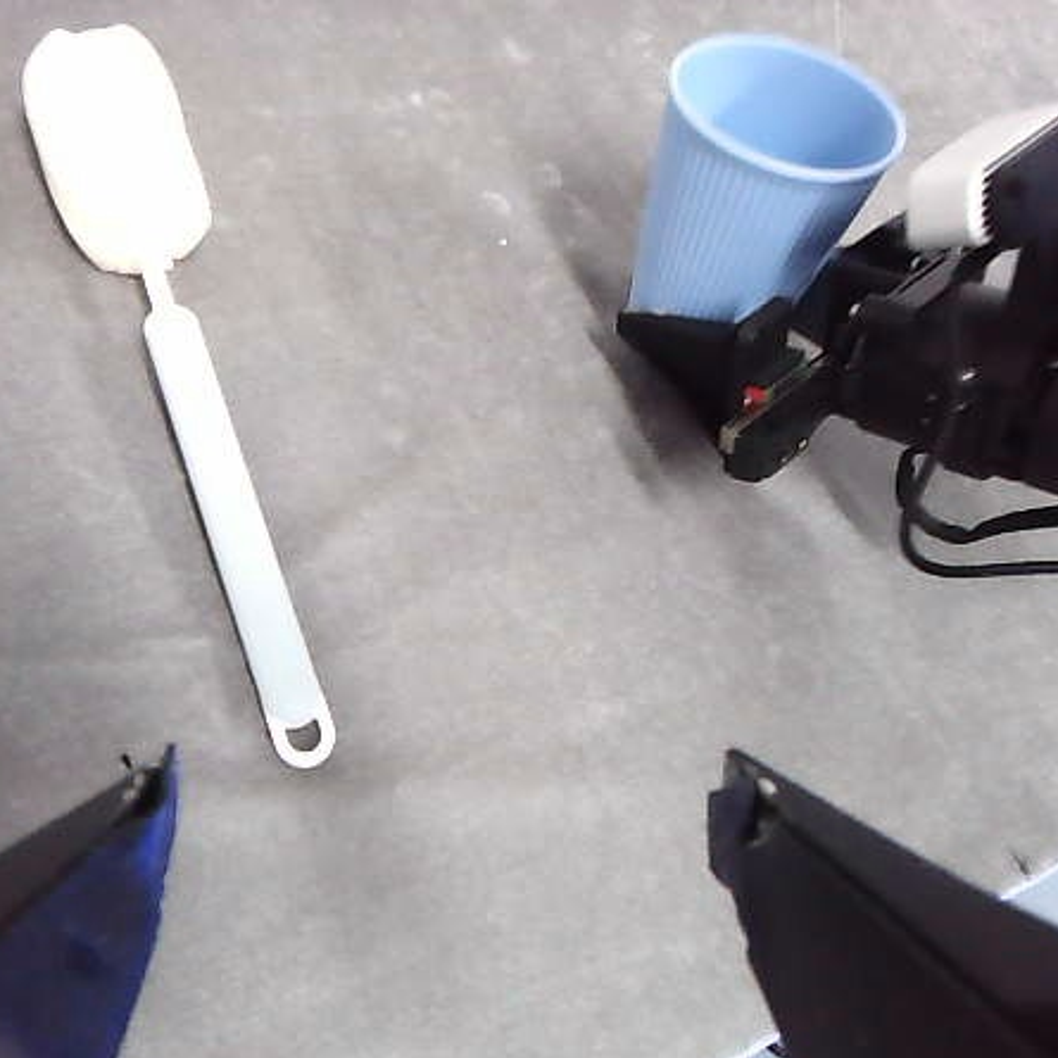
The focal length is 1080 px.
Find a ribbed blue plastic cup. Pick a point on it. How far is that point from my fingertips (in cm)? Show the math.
Where the fingertips would meet: at (447, 790), depth: about 13.3 cm
Ribbed blue plastic cup: at (781, 136), depth: about 39.2 cm
Forward = object depth - fingertip depth = 39.2 - 13.3 = 25.9 cm
Right of the fingertips: about 12.0 cm
Down from the fingertips: about -18.5 cm
Distance = sqrt(forward^2 + right^2 + down^2) = sqrt(25.9^2 + 12.0^2 + (-18.5)^2) = 34.0 cm
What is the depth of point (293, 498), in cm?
38.3
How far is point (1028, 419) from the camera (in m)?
0.325
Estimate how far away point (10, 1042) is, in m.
0.091
